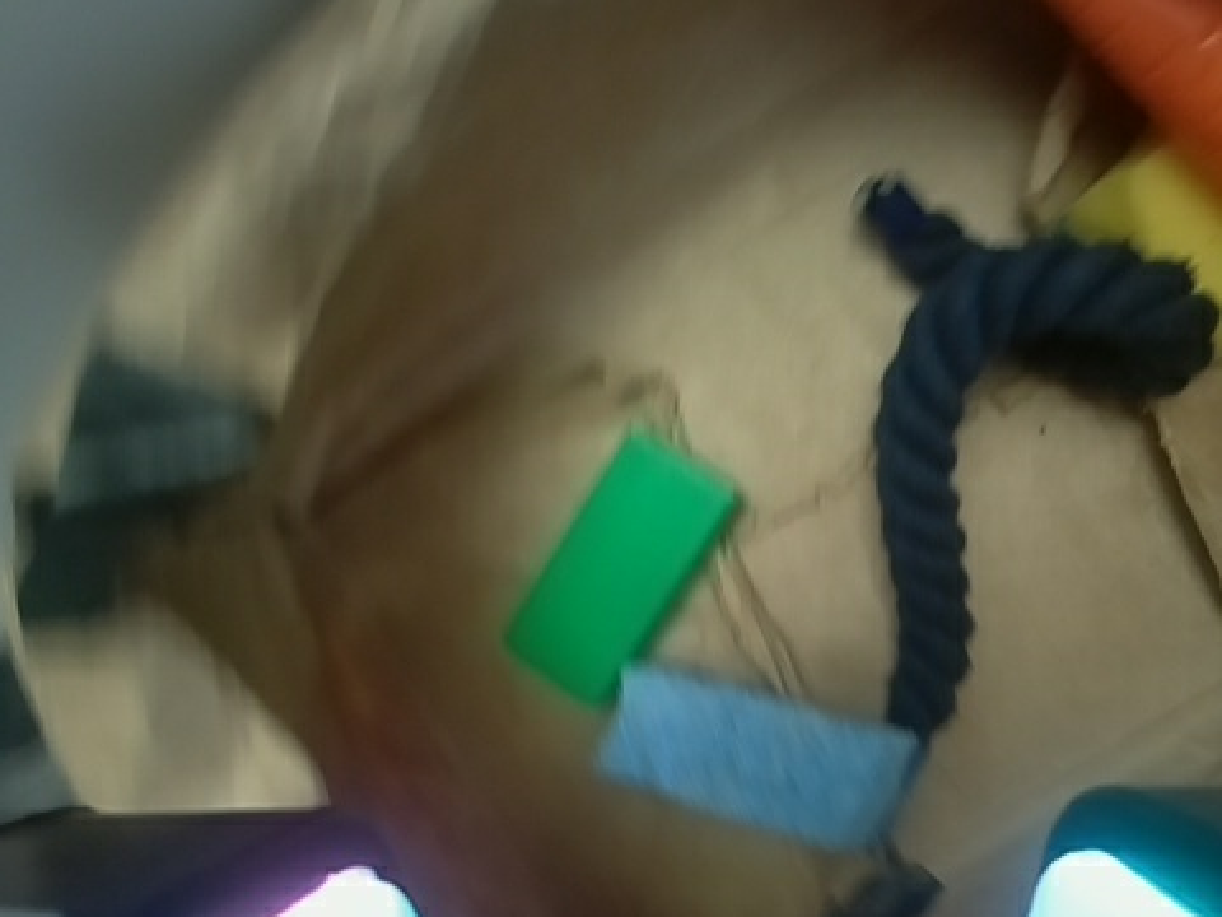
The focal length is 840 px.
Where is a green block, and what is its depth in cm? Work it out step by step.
Pixel: (622, 569)
Opposite edges: (549, 684), (693, 457)
Size in the image = √((693 - 549)² + (684 - 457)²) = 269 px
Real size ≈ 6.2 cm
Distance = focal length · real size / size in the image = 840 · 6.2 / 269 = 19.4 cm
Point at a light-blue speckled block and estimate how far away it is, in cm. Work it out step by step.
Pixel: (759, 752)
Opposite edges: (611, 720), (898, 798)
Size in the image = √((898 - 611)² + (798 - 720)²) = 297 px
Real size ≈ 6.6 cm
Distance = focal length · real size / size in the image = 840 · 6.6 / 297 = 18.7 cm
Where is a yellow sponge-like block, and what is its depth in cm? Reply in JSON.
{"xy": [1179, 225], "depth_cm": 15.9}
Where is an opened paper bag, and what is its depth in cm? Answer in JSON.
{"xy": [428, 255], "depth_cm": 17.7}
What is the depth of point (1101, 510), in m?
0.197
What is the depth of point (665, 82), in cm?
17.4
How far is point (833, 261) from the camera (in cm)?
19.6
